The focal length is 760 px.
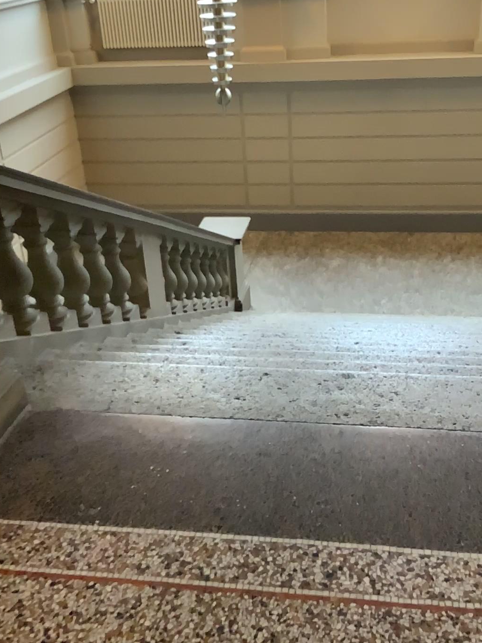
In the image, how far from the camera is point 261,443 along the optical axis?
2415mm

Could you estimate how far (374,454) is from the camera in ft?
7.64

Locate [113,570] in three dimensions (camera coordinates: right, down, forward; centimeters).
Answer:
(-33, 64, 197)

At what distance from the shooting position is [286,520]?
2.09 meters

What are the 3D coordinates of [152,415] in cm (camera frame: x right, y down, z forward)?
(-30, 32, 259)

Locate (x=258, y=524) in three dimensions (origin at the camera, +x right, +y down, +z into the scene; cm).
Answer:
(5, 56, 208)

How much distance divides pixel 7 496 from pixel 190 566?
0.64m

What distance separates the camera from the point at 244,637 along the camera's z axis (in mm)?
1751

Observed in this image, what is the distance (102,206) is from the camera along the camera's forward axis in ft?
12.6

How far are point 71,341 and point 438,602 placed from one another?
1.98 m

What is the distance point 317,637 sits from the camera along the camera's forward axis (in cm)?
174

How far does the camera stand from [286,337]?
11.5ft

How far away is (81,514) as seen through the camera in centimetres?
216

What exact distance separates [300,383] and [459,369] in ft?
2.11

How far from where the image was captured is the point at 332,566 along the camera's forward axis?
6.29ft
